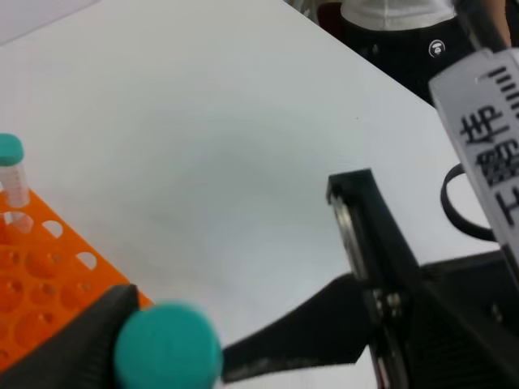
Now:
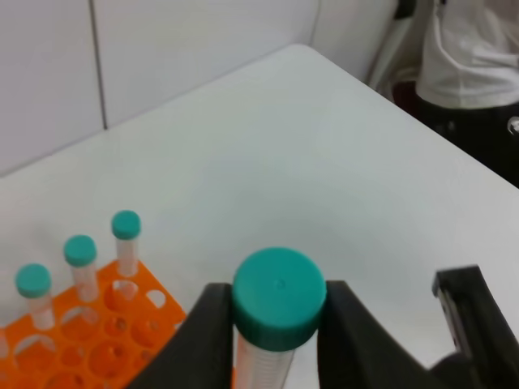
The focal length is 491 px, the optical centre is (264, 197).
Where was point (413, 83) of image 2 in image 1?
[339, 4]
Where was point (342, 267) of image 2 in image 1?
[260, 191]
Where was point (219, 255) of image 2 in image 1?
[129, 184]
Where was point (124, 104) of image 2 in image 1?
[13, 21]
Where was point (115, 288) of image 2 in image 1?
[8, 221]
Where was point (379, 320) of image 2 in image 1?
[295, 240]
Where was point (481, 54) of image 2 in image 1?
out of view
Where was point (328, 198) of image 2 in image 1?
[245, 122]
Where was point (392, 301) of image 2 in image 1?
[309, 220]
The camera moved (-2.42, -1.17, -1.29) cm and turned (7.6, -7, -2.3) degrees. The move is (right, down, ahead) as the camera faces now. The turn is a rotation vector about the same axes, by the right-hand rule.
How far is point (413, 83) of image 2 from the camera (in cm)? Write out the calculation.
Match in image 1: (339, 4)
Lens distortion: small
Without the rotation = (339, 4) rotated by (-7.6, 7, 2.3) degrees = (404, 76)
Parallax in x = 404 − 413 = -9 px, too small to triangulate
Depth ≈ 117.0 cm
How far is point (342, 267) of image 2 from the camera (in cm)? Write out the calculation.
Match in image 1: (260, 191)
Lens distortion: small
Without the rotation = (260, 191) rotated by (-7.6, 7, 2.3) degrees = (319, 258)
Parallax in x = 319 − 342 = -23 px
Pixels from centre = 319 − 264 = 55 px
Depth = (focal length × move right − pixels from centre × move ahead) / parallax = (491 × (-2.42) − 55 × (-1.29)) / (-23) = (-1188.22 − (-70.95)) / (-23) = -1117.27 / (-23) = 48.6 cm
